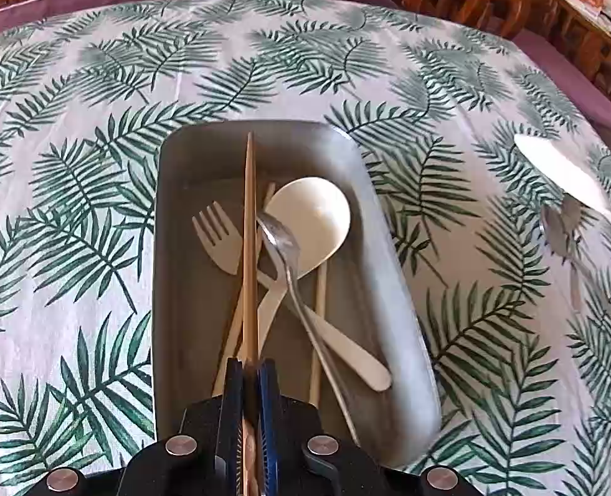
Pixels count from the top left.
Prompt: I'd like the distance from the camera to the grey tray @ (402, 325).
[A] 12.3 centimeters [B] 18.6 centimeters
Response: B

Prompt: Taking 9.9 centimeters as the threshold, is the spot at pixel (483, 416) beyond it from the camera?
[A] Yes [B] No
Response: A

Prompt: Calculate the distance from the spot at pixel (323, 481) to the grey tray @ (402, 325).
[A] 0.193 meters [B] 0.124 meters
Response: B

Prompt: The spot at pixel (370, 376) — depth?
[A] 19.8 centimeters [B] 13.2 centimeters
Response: A

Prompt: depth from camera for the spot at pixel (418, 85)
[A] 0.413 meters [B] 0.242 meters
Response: A

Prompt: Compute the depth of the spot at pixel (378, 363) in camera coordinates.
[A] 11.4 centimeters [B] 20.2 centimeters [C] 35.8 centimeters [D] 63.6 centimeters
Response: B

